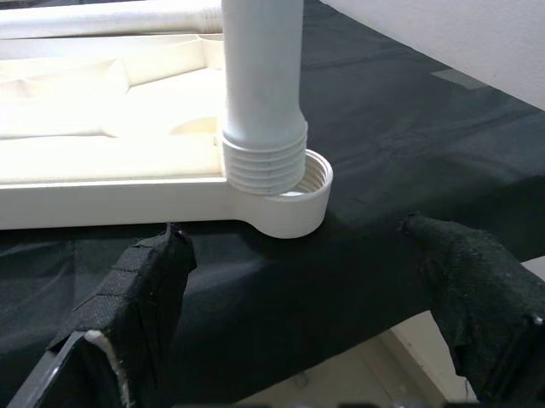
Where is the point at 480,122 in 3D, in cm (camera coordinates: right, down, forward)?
(20.7, -8.4, 35.1)

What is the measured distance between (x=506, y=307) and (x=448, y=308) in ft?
0.06

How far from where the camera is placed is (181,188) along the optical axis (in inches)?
8.23

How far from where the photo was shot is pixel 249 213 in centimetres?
21.9

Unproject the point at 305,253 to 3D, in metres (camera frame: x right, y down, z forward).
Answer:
(0.017, 0.031, 0.216)

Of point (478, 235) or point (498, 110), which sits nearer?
point (478, 235)

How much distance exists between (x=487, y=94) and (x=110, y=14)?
18.08 inches

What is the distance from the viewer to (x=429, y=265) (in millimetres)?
92

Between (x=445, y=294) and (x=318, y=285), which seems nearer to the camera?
(x=445, y=294)

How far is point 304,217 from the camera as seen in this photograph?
0.693ft

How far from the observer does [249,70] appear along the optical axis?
0.550 ft

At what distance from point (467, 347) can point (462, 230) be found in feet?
0.09

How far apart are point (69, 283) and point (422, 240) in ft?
0.63

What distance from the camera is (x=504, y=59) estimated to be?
0.44 m

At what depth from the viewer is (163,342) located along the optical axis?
8.0 centimetres

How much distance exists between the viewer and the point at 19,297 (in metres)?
0.19

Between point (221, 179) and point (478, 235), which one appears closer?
point (478, 235)

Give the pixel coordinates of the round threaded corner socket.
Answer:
(297, 191)
